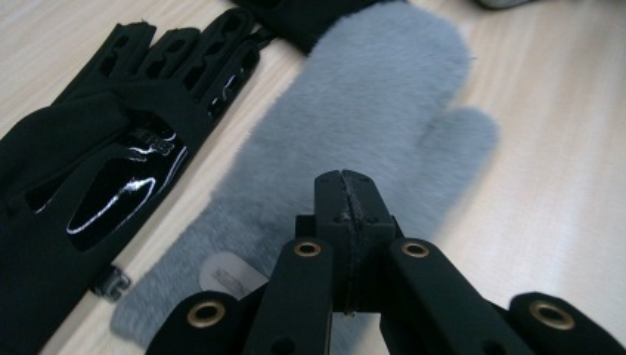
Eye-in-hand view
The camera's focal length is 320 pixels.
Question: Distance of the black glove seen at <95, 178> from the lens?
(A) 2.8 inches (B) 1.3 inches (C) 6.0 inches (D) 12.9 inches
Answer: C

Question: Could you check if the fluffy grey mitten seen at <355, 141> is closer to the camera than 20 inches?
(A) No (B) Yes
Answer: B

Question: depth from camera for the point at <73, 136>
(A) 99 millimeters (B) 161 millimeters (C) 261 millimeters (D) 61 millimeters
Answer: B

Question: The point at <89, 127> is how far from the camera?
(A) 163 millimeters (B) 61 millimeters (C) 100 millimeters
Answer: A

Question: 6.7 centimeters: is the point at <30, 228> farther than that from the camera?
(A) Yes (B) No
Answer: A

